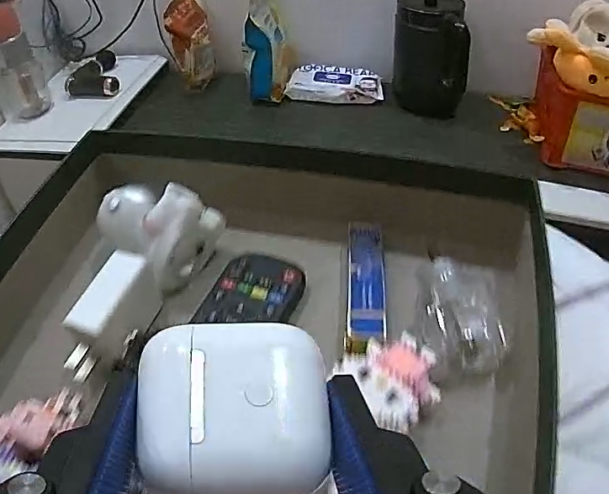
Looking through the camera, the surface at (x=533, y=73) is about 99 cm away.
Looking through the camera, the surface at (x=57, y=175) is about 29 cm away.
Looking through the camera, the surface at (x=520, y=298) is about 26 cm away.
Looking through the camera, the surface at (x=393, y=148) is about 91 cm away.
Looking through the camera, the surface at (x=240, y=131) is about 97 cm away.
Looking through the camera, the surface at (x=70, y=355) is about 26 cm away.
